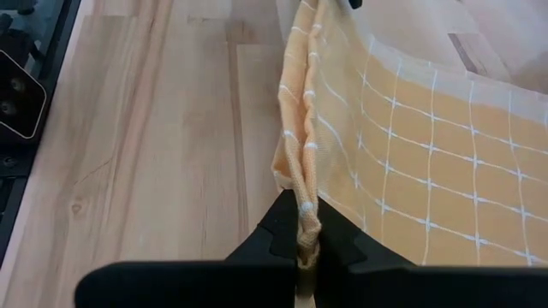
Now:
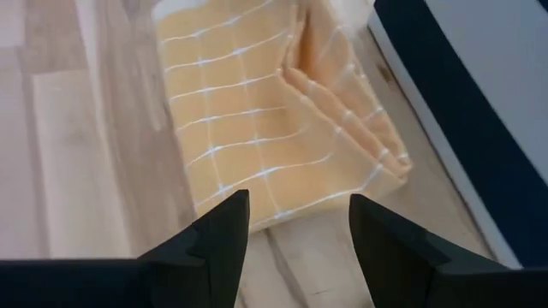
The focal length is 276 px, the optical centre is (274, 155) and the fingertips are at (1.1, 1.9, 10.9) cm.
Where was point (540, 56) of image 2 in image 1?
out of view
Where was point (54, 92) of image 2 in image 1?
[253, 62]
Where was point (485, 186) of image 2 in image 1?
out of view
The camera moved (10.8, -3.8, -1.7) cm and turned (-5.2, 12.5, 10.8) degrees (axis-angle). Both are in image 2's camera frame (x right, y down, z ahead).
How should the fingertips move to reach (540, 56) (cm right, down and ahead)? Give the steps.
In image 1: out of view, so can't triangulate
Depth by eye ≈ 18.3 cm
Right of the camera ≈ 17.8 cm
Down from the camera ≈ -6.7 cm
Offset = (right, down, depth) − fingertips = (17.8, -6.7, 18.3) − (1.1, 1.9, 10.9) = (16.7, -8.6, 7.4) cm
Between the fingers? no
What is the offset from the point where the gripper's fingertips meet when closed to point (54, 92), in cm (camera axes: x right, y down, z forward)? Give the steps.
In image 1: (253, 62)
Lens distortion: small
Corrected for the turn = (253, 62) rotated by (5.2, -12.5, -10.8) degrees = (167, 40)
Shift in x = 167 − 54 = 113 px
Pixels from centre = 167 − 274 = -107 px
Depth = (focal length × move right − pixels from centre × move ahead) ÷ shift = (276 × 10.8 − (-107) × (-1.7)) ÷ 113 = (2980.8 − 181.9) ÷ 113 = 2798.9 ÷ 113 = 24.8 cm
Right of the camera ≈ -20.0 cm
Down from the camera ≈ -5.7 cm
Offset = (right, down, depth) − fingertips = (-20.0, -5.7, 24.8) − (1.1, 1.9, 10.9) = (-21.1, -7.6, 13.9) cm
Between the fingers? no
